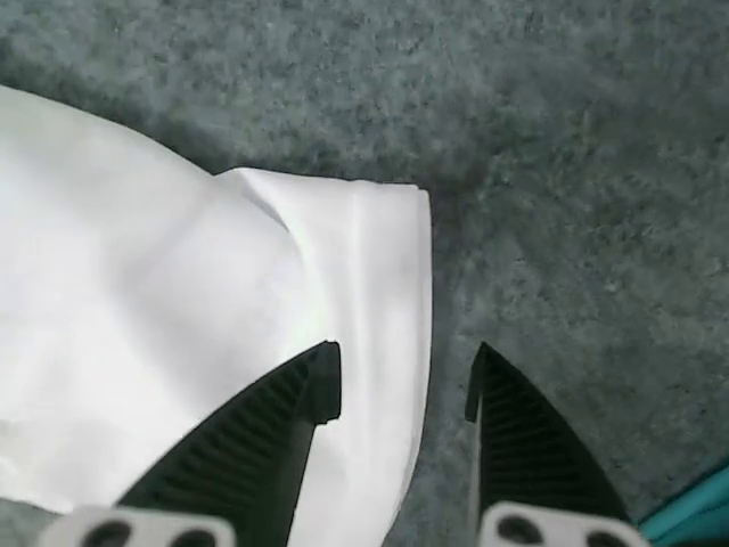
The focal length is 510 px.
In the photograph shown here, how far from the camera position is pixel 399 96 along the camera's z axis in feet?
0.53

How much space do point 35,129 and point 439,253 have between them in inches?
5.18

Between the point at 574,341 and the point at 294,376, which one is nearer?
the point at 294,376

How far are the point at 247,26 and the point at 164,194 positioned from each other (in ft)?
0.19

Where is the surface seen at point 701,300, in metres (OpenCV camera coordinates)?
(0.115, 0.009, 0.181)

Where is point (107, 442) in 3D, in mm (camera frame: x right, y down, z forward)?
(-94, 59, 180)

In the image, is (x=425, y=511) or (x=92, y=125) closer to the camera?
(x=92, y=125)

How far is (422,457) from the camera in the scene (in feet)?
0.65

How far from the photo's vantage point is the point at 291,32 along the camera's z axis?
0.16 meters

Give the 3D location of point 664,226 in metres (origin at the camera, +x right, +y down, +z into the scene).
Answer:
(0.098, -0.016, 0.175)

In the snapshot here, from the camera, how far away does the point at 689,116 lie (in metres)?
0.17

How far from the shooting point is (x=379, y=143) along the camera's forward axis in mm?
166

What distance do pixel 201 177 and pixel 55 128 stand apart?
45 mm

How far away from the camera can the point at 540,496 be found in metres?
0.08

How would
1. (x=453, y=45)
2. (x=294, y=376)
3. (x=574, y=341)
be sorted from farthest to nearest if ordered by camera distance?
1. (x=574, y=341)
2. (x=453, y=45)
3. (x=294, y=376)

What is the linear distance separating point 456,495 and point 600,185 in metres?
0.13

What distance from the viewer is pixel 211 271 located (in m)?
0.17

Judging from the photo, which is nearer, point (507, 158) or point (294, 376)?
point (294, 376)

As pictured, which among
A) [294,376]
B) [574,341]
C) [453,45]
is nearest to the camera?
[294,376]

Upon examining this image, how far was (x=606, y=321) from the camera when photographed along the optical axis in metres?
0.18

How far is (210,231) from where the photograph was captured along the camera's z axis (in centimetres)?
16.5

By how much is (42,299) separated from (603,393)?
196 mm

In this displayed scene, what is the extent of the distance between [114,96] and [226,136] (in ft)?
0.12
